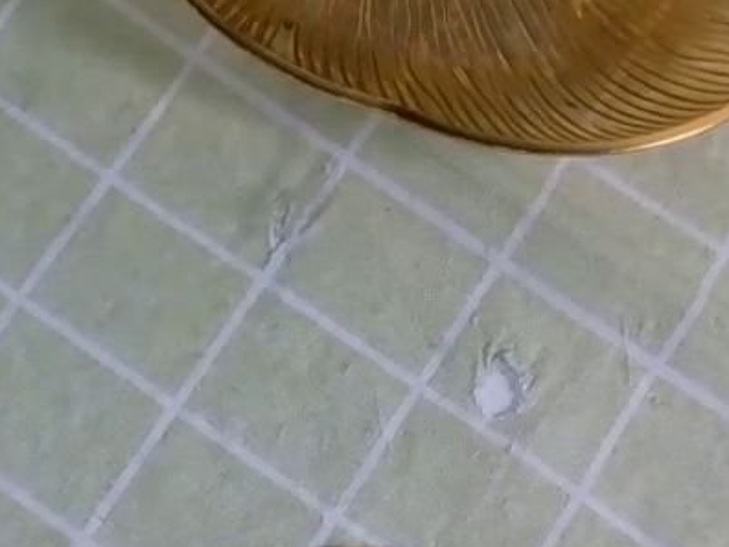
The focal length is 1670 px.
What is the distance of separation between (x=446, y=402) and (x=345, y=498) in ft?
0.12

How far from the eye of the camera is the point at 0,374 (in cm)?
40.9

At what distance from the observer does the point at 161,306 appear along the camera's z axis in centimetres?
42.0

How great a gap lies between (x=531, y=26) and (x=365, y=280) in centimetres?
8.5

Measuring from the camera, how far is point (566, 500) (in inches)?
16.67

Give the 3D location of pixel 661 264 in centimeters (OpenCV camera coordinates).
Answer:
(7.8, -0.2, 44.3)

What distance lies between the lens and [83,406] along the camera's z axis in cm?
41.0

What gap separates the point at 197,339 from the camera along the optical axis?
16.51 inches

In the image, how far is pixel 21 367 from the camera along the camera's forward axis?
410 mm

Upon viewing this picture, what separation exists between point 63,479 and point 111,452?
0.01m

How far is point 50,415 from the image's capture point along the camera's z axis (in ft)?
1.34

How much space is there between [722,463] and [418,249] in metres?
0.09

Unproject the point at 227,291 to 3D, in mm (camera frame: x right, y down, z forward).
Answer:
(-35, 5, 424)

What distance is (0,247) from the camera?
41.7 cm

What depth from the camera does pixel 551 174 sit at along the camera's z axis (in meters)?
0.45

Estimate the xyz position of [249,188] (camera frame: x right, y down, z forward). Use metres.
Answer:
(-0.030, -0.022, 0.432)

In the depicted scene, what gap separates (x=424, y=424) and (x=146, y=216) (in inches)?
3.48

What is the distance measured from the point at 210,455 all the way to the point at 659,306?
0.12 m
